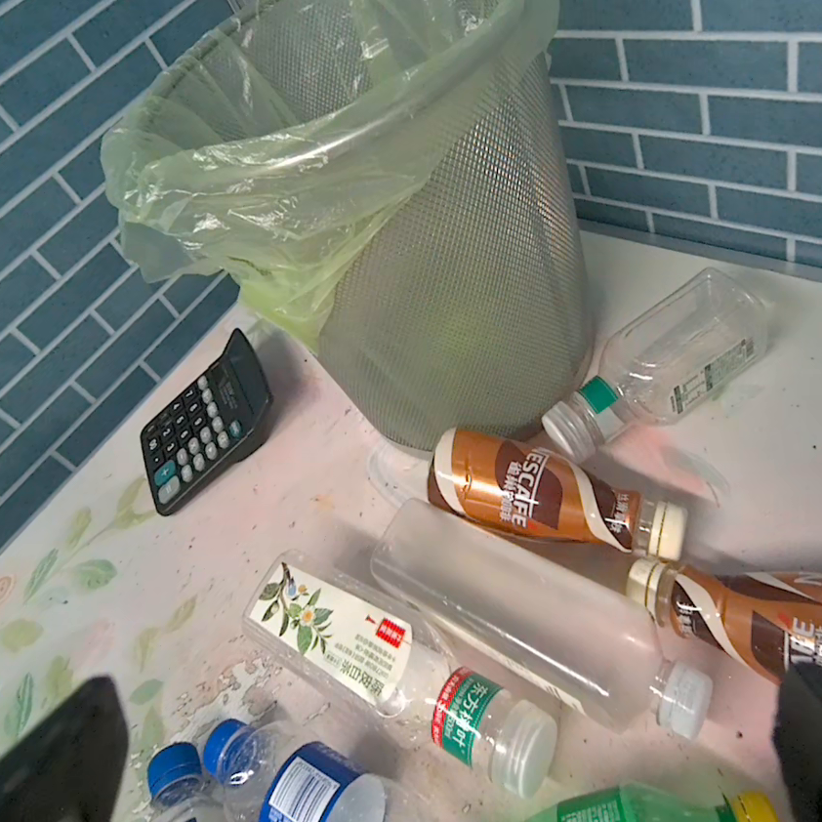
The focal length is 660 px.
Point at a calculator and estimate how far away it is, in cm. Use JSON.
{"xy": [208, 427], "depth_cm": 61.8}
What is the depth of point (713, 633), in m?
0.357
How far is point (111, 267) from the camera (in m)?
0.715
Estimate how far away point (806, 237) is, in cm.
53.1
